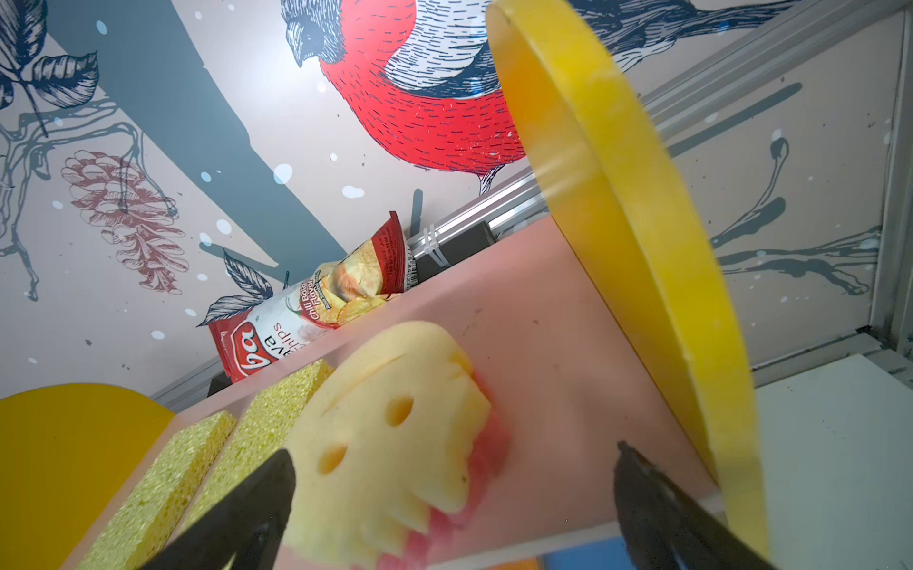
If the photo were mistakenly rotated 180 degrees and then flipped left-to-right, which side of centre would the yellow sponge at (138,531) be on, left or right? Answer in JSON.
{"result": "left"}
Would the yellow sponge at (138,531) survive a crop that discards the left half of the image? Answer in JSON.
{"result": "no"}
